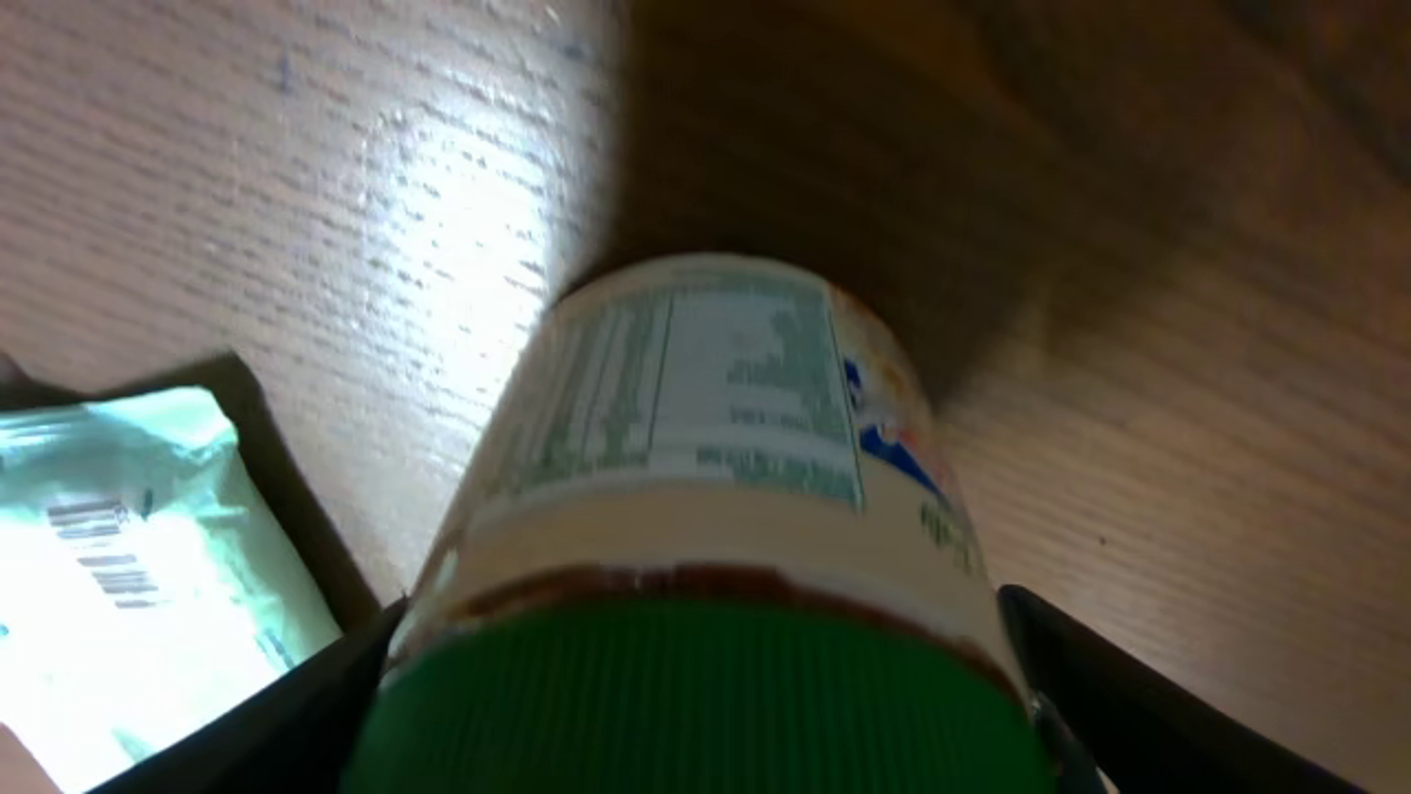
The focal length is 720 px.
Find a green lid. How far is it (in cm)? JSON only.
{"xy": [605, 695], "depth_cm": 5.2}
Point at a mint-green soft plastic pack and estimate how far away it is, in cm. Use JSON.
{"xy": [164, 609], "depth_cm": 13.2}
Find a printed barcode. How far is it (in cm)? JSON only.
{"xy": [91, 521], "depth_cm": 12.2}
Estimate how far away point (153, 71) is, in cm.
9.3
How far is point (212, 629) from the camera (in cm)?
13.6
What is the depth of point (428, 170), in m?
0.099
